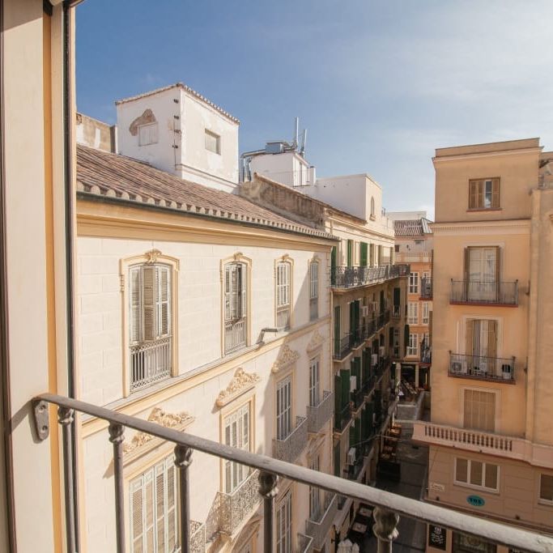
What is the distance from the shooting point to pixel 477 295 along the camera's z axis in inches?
529

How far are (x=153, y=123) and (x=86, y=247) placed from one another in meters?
8.85

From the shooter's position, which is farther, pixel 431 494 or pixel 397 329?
pixel 397 329

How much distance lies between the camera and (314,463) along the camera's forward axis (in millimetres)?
12914

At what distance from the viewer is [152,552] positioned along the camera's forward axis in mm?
6016

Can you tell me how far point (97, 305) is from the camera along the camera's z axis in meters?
5.26

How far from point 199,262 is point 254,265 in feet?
7.39

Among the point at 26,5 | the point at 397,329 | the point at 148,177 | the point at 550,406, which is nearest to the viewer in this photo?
the point at 26,5

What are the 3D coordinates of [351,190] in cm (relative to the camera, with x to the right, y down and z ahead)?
(352, -401, 1847)

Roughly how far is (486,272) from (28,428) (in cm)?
1419

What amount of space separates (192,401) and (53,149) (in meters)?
5.80

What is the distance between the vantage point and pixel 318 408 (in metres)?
12.4

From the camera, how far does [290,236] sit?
1073cm

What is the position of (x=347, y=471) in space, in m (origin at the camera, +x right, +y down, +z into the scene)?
(3.02, 8.26, 16.75)

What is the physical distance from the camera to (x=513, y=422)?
43.3 ft

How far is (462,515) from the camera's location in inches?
41.7

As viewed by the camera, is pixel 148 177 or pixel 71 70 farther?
pixel 148 177

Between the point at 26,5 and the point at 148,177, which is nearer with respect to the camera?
the point at 26,5

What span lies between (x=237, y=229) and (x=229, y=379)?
3141 mm

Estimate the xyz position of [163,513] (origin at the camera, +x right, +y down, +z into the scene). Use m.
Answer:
(-1.79, 3.76, 6.26)

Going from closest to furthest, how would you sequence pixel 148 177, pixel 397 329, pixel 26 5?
pixel 26 5, pixel 148 177, pixel 397 329

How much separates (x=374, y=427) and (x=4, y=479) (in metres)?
21.6

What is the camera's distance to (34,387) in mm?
1949
